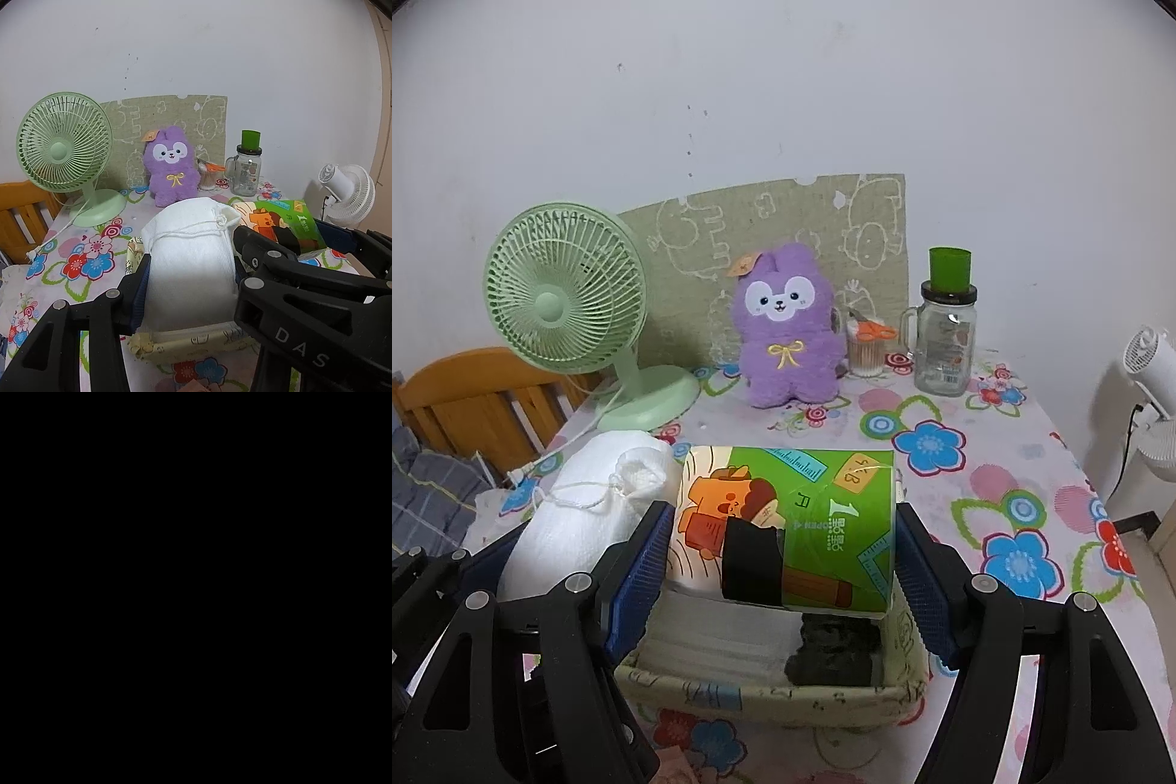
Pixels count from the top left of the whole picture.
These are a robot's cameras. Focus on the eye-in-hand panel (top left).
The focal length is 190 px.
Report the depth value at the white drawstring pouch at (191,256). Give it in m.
The depth is 0.098 metres.
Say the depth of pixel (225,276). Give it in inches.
Depth: 3.5 inches.
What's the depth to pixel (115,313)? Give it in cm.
It's roughly 6.1 centimetres from the lens.
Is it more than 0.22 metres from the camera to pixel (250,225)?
no
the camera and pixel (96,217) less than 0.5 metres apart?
yes
